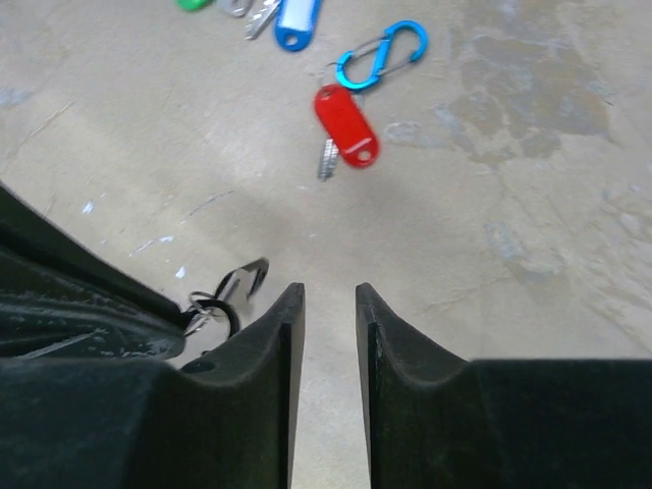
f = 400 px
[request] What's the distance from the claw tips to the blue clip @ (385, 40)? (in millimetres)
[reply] ~147 millimetres
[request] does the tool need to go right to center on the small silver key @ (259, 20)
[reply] Nope
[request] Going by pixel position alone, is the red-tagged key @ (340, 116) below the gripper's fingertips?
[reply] Nope
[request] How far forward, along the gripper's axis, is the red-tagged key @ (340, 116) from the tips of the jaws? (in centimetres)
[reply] ~11.1 centimetres
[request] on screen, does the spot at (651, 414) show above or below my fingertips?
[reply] Below
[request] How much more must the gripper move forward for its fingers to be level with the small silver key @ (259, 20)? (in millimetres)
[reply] ~162 millimetres
